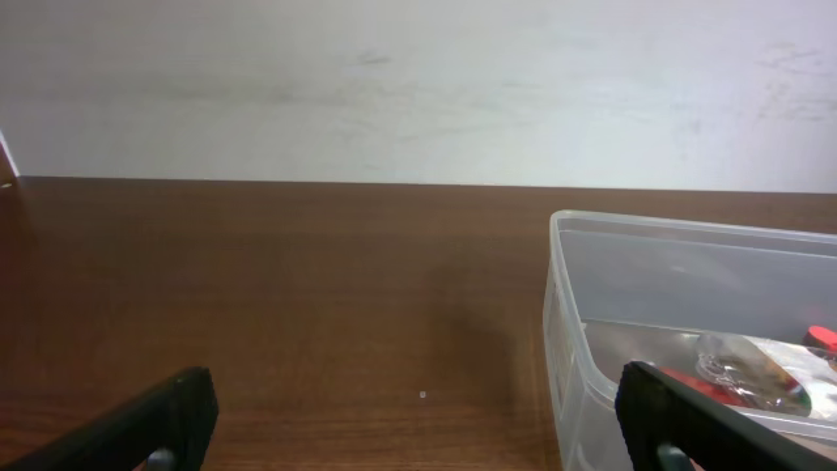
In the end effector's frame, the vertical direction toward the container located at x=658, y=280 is down.
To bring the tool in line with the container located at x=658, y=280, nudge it right.
